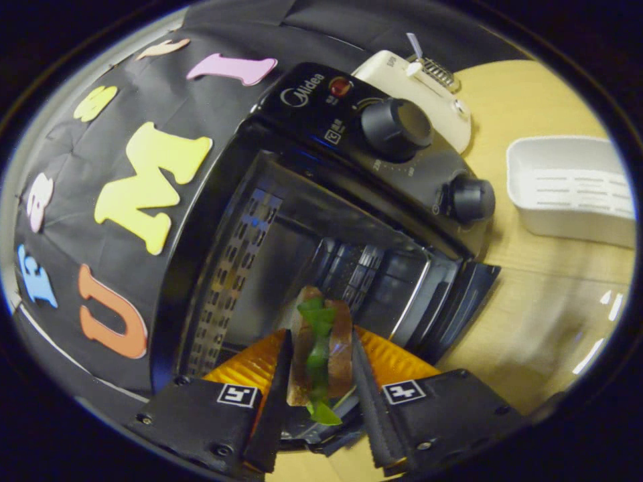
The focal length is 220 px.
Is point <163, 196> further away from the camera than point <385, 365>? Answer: yes
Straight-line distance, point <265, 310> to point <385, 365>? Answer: 0.361 metres
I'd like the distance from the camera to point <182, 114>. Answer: 0.402 metres
